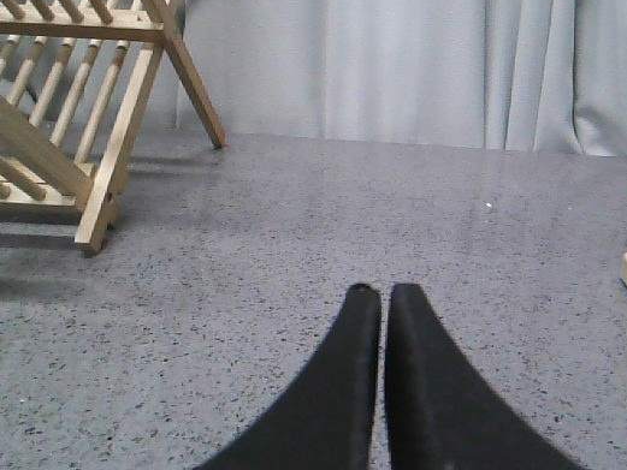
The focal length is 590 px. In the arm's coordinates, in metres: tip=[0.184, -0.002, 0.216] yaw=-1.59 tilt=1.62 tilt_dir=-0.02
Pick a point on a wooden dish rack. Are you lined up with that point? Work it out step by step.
Wooden dish rack: at (84, 60)
Spot straight below the gripper: below the picture
Offset right in the picture ≈ -0.233 m
Offset up in the picture ≈ 0.383 m
Picture right, in the arm's axes = (cos(yaw), sin(yaw)) = (cos(-1.59), sin(-1.59)) = (-0.019, -1.000)
Picture up, in the arm's axes = (-sin(yaw), cos(yaw)) = (1.000, -0.019)
Move = offset right × picture right + offset up × picture up = -0.233 × (-0.019, -1.000) + 0.383 × (1.000, -0.019) = (0.387, 0.226) m
Goal = tip + move = (0.184, -0.002) + (0.387, 0.226) = (0.571, 0.224) m
Length of the move = √(0.387² + 0.226²) = 0.448 m
Lined up (within 0.02 m)? 0.448 ≥ 0.02, so no
